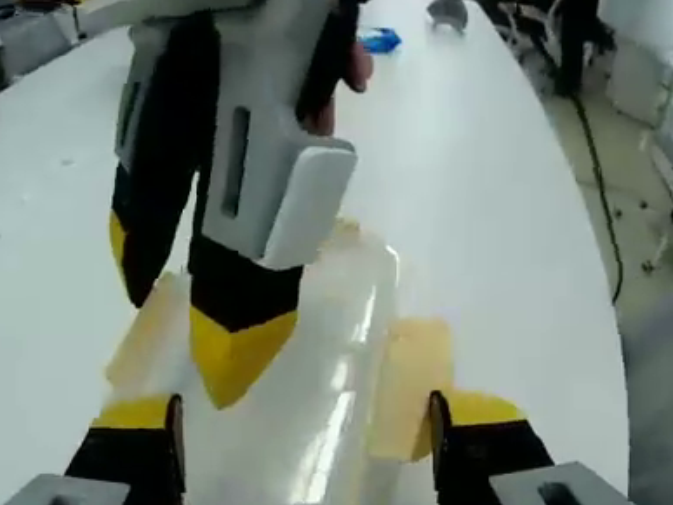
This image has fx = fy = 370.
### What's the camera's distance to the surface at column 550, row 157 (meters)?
Maybe 0.402m.

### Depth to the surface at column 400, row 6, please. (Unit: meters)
Close to 1.025m.

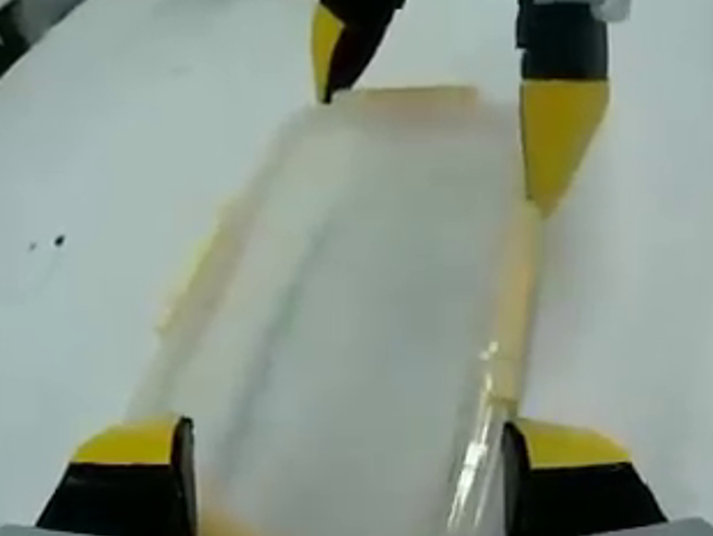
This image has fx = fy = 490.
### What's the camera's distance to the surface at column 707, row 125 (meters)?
Maybe 0.221m.

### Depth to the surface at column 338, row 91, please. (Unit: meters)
Close to 0.217m.

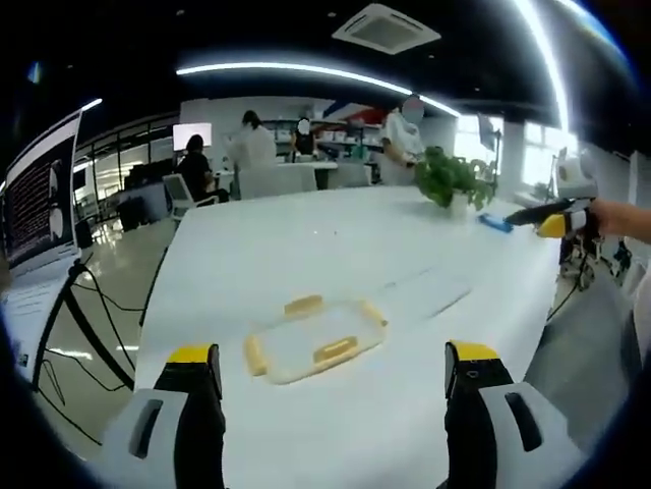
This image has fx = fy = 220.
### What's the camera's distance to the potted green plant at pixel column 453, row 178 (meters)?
Maybe 0.733m.

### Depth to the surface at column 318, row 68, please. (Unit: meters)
Close to 2.897m.

